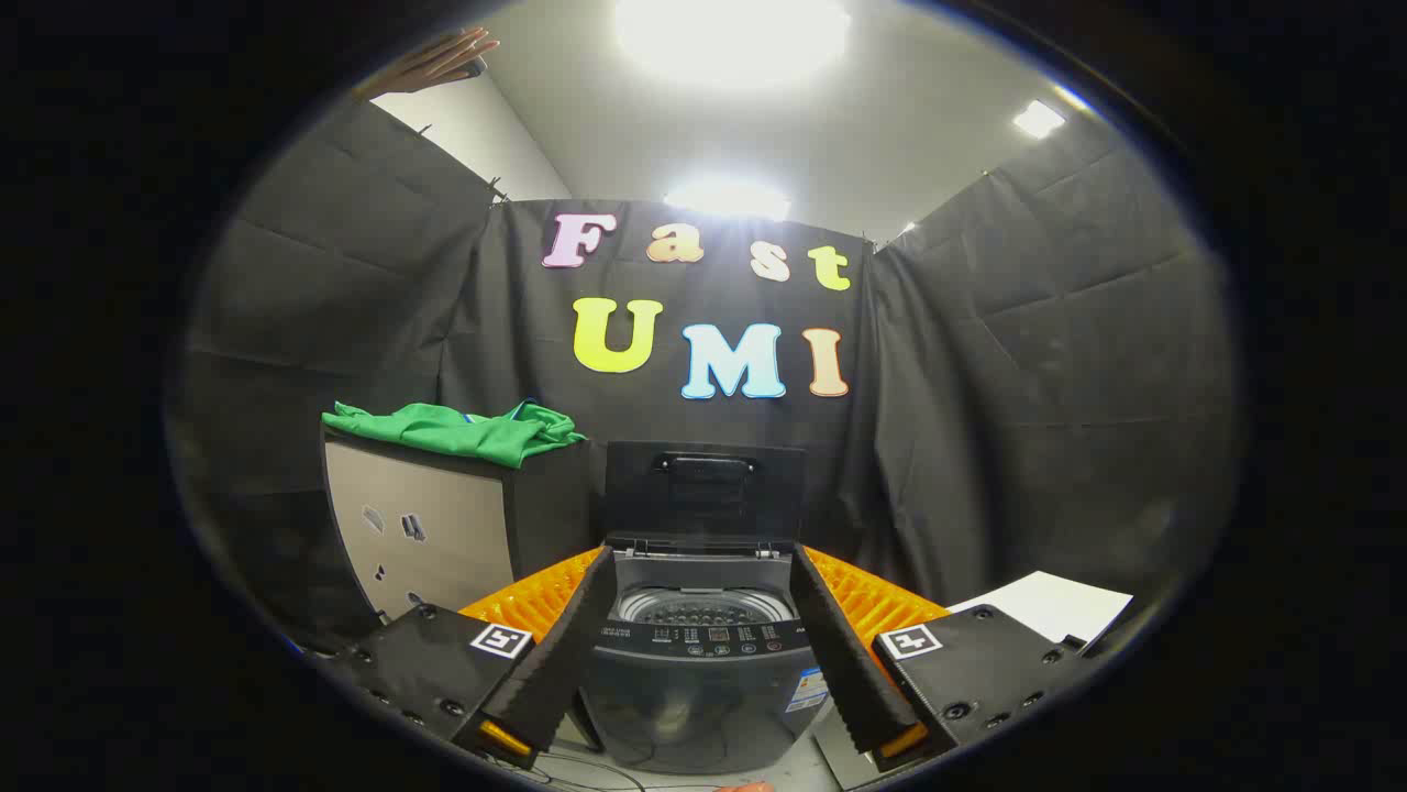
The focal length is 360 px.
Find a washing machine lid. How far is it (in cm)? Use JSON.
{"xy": [700, 496], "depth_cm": 61.8}
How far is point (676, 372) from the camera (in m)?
1.238
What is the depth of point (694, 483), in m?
0.619
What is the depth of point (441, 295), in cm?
95.2
